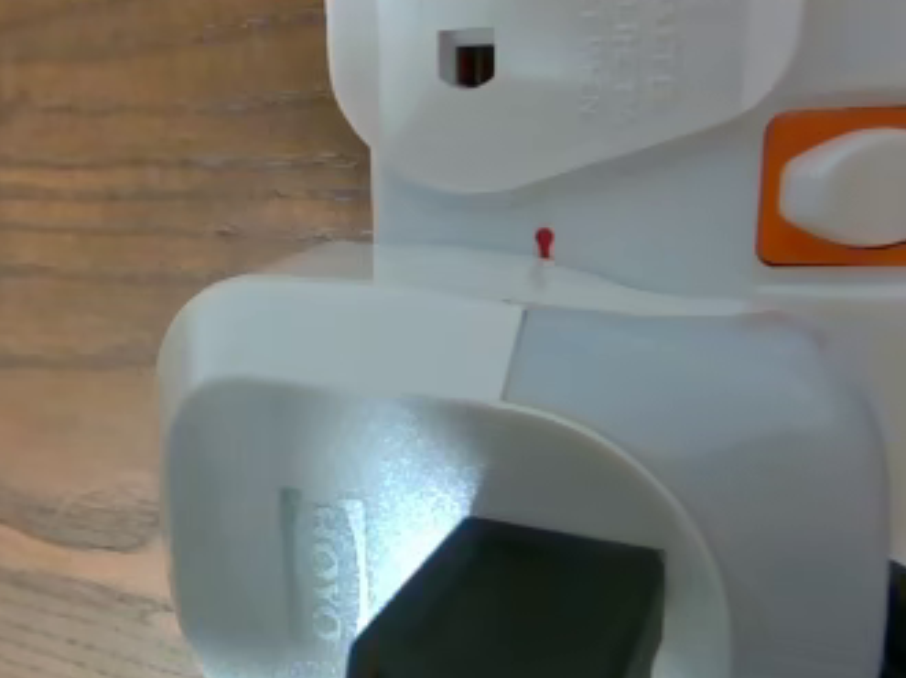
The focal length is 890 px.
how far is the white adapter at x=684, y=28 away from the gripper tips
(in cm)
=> about 7.2 centimetres
